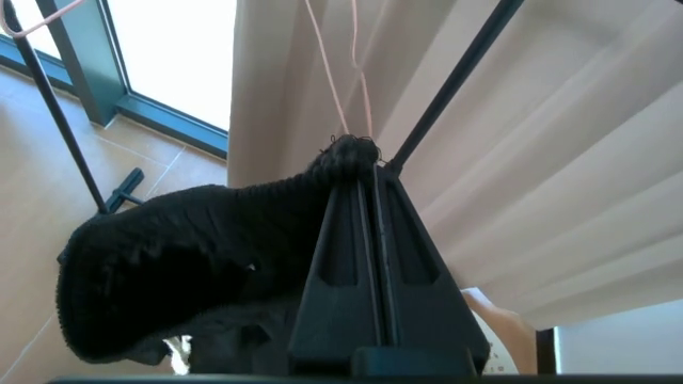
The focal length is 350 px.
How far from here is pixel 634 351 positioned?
1097mm

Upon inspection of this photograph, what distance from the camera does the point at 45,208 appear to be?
43.41 inches

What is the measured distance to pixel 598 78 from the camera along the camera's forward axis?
617mm

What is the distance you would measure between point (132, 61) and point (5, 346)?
41.34 inches

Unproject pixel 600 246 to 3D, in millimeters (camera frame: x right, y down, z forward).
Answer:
(774, 159, 1006)

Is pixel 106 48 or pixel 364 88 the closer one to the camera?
pixel 364 88

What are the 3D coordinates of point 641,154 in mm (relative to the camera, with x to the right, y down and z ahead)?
(646, -84, 722)

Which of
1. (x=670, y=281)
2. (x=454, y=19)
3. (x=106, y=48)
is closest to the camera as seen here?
(x=454, y=19)

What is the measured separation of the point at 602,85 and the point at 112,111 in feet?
5.328

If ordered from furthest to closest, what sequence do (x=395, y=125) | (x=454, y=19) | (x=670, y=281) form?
(x=670, y=281) → (x=395, y=125) → (x=454, y=19)

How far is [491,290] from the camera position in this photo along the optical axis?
1380 millimetres

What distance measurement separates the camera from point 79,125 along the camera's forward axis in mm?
1339

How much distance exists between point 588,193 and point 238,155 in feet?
3.187

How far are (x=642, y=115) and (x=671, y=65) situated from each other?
10.5 cm

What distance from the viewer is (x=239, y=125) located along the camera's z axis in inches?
37.82

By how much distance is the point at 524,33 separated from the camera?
0.612m

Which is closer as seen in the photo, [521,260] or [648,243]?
[648,243]

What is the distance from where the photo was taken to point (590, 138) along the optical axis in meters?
0.710

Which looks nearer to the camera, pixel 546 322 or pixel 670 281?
pixel 670 281

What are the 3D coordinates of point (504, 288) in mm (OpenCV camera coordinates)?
(647, 376, 1342)

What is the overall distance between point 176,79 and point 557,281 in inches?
64.52

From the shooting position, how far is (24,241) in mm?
1037

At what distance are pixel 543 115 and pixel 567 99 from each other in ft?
0.172
